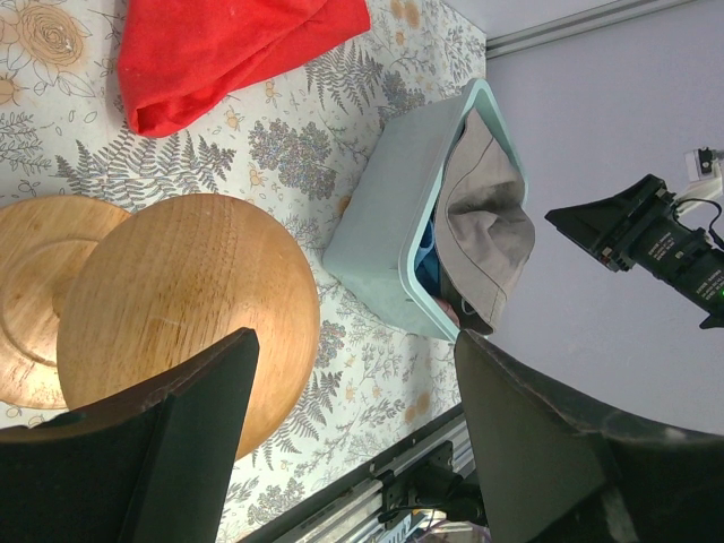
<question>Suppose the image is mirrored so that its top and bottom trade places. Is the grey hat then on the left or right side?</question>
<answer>right</answer>
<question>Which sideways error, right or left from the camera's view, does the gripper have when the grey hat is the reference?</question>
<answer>left</answer>
